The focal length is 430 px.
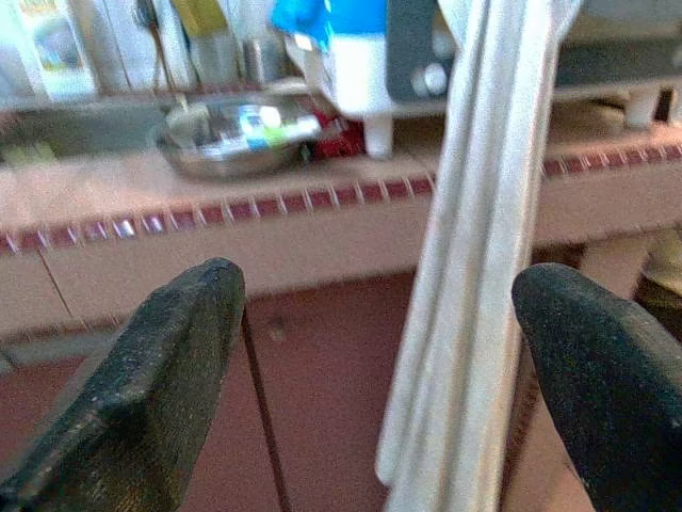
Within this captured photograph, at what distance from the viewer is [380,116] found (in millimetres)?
342

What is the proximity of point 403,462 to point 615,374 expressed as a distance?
1.391ft

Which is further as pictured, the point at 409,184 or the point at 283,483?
the point at 283,483

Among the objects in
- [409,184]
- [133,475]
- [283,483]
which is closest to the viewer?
[133,475]

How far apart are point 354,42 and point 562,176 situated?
19.4 centimetres

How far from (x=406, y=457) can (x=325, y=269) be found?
22.8cm

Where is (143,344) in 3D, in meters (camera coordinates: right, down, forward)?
(-0.029, 0.014, 0.063)

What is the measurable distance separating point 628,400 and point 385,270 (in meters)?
0.292

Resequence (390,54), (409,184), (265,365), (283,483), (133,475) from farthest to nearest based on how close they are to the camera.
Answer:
(283,483)
(265,365)
(409,184)
(390,54)
(133,475)

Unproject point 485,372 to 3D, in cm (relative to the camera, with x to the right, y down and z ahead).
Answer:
(12.2, 10.3, 35.8)

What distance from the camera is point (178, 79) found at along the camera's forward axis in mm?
710

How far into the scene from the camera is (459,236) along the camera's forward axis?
0.313 m

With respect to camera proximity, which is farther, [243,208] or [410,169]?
[410,169]

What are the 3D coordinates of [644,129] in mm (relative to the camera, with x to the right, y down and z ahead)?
(288, -114, 401)

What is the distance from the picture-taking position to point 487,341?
34.4 cm

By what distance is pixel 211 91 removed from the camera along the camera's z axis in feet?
2.342

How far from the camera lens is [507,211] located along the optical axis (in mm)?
290

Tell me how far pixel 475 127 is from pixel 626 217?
20.6cm

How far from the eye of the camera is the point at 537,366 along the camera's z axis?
3.61 inches

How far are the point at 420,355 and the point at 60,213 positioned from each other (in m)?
0.303

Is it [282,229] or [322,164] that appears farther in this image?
[322,164]

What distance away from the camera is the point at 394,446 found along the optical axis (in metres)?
0.443

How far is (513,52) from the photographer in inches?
9.91
